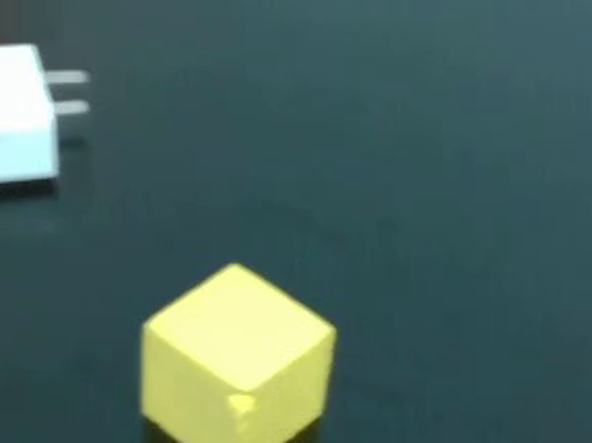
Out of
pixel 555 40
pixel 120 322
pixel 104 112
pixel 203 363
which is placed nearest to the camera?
pixel 203 363

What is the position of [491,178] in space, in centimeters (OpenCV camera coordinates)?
(7.4, -1.6, 47.4)

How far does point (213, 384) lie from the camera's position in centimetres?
32.9

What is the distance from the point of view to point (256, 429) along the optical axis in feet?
1.113

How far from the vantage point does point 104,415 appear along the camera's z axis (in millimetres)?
357

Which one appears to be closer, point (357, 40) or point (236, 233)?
point (236, 233)

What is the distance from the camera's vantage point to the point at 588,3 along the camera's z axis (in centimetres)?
59.2

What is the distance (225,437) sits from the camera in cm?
33.6

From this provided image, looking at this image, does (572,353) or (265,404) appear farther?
(572,353)

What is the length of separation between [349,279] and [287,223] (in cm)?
3.4

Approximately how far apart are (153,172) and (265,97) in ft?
0.225

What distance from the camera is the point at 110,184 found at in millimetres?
441

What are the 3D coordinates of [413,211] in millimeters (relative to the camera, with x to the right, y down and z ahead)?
(43, -4, 452)

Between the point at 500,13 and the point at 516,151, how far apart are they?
4.28 inches

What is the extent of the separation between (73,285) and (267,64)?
0.157 metres

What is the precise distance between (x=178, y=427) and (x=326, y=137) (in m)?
0.166

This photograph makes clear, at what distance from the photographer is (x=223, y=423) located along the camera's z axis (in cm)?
33.4

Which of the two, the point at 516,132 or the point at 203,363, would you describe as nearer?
the point at 203,363

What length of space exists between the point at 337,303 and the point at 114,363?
0.078 metres

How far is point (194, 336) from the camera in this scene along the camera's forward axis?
0.336 metres

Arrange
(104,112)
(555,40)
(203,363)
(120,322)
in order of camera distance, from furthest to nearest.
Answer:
(555,40) → (104,112) → (120,322) → (203,363)

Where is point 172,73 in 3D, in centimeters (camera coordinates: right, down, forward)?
(-4.9, -5.9, 50.3)

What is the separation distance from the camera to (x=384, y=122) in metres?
0.495
